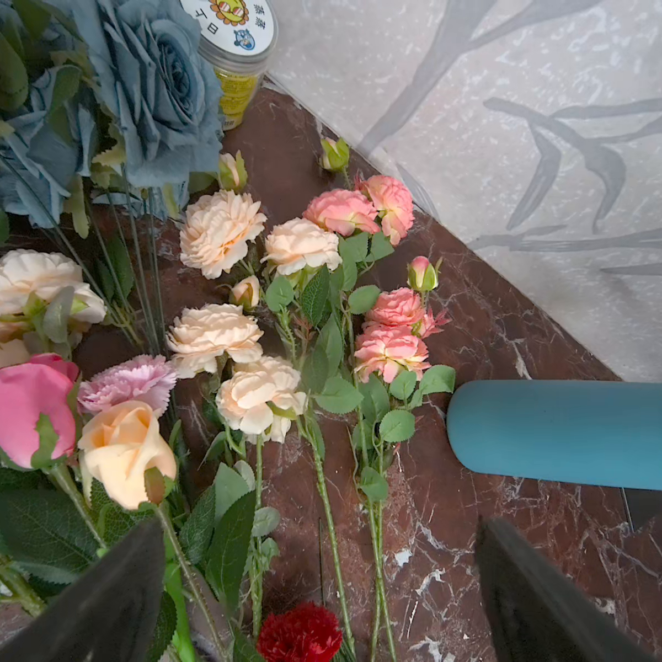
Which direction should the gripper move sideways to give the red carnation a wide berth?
Right
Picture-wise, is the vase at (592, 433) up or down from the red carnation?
Up
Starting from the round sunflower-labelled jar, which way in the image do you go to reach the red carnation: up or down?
Down
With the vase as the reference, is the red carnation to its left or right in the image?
Left
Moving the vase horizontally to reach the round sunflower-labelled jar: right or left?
Left
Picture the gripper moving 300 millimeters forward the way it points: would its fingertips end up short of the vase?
No
